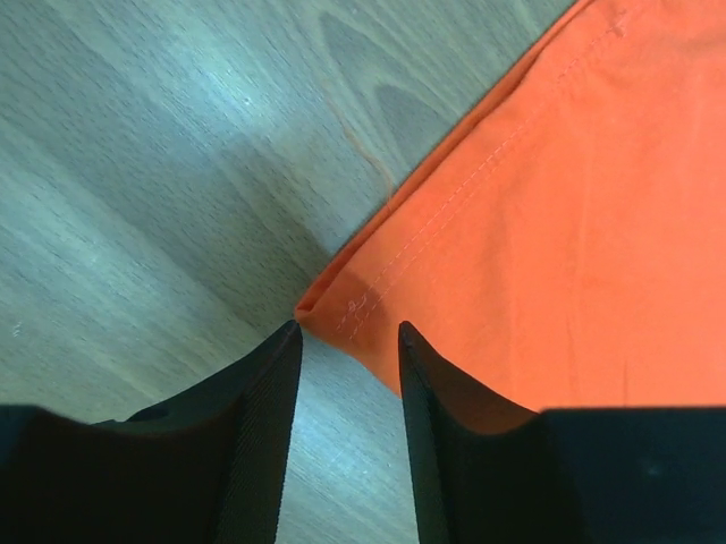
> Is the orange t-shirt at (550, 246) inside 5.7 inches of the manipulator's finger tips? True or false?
true
